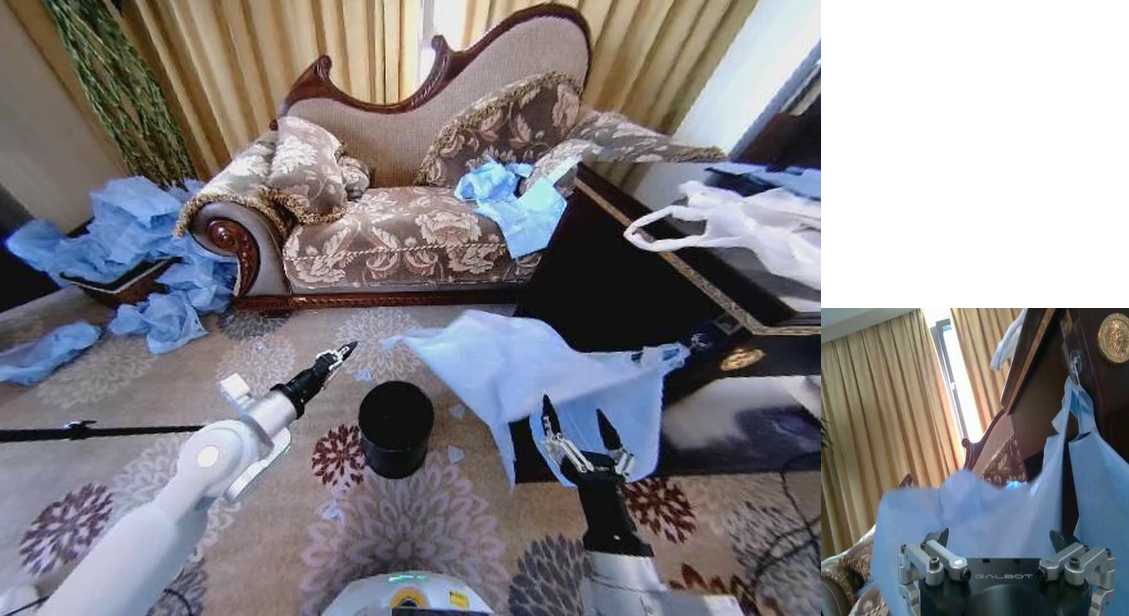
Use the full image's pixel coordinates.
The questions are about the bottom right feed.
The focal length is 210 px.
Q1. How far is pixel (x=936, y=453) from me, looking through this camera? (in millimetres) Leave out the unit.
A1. 2501

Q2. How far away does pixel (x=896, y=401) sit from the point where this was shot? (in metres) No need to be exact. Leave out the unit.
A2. 2.50

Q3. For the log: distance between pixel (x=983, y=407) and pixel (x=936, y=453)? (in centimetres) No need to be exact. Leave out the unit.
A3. 71

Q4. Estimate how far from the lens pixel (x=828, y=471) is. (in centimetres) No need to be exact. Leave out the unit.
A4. 246

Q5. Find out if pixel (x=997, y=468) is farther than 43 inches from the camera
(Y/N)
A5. Y.

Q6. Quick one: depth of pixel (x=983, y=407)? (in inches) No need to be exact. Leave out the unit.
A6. 100

